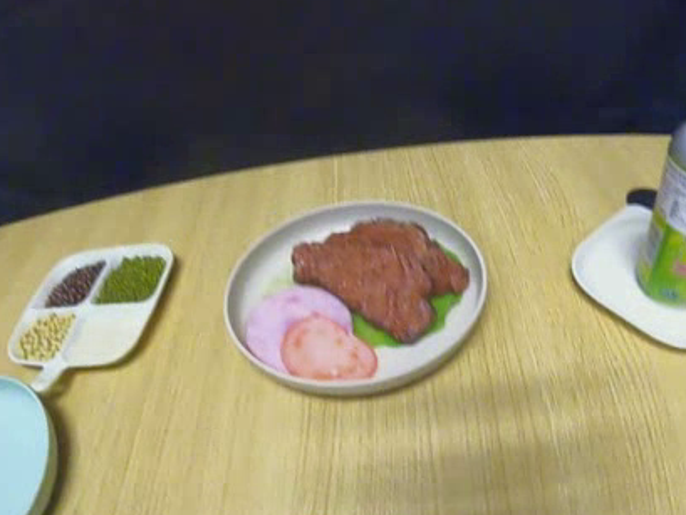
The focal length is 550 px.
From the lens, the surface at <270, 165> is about 74.0 cm away.
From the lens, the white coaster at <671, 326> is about 37.3 cm away.
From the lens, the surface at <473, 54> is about 60.5 cm away.
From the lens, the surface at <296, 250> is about 47.5 cm away.
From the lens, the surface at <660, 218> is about 35.8 cm away.
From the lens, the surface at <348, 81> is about 64.2 cm away.
